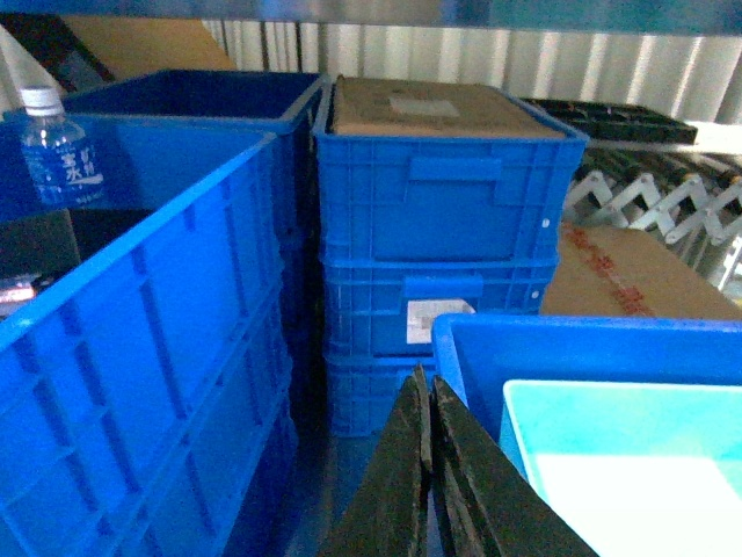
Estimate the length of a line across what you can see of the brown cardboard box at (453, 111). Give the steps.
Real size ≈ 28.0 cm
Endpoints: (334, 105), (532, 116)
Apparent size = √((532 - 334)² + (116 - 105)²) = 198 px
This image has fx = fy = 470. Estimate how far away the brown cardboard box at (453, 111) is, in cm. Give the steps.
Depth = focal length × real size / apparent size = 470 × 28.0 / 198 = 66.5 cm
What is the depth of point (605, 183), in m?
1.048
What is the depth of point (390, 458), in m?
0.073
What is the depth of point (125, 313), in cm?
27.3
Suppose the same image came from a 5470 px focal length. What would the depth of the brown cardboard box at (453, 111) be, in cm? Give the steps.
Depth = focal length × real size / apparent size = 5470 × 28.0 / 198 = 773.5 cm
